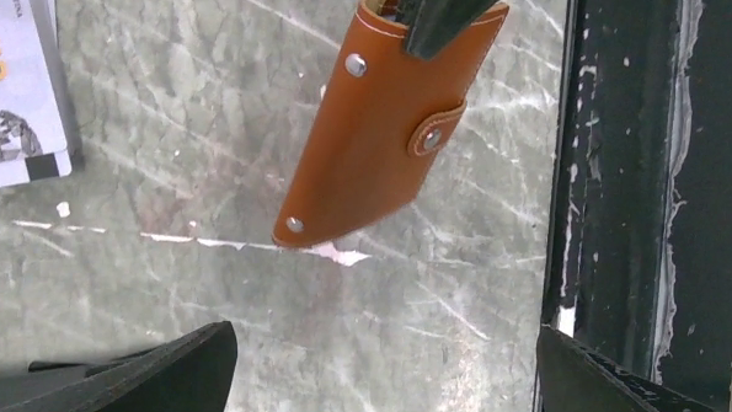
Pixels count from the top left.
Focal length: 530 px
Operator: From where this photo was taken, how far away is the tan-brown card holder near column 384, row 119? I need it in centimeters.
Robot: 18.3 centimeters
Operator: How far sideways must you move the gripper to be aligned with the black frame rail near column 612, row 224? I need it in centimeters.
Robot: Right by 12.7 centimeters
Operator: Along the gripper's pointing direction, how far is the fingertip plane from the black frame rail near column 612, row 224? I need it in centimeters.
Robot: 14.2 centimeters
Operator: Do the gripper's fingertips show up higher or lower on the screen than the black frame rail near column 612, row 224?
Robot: Lower
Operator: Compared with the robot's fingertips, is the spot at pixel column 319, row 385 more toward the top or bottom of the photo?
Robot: Bottom
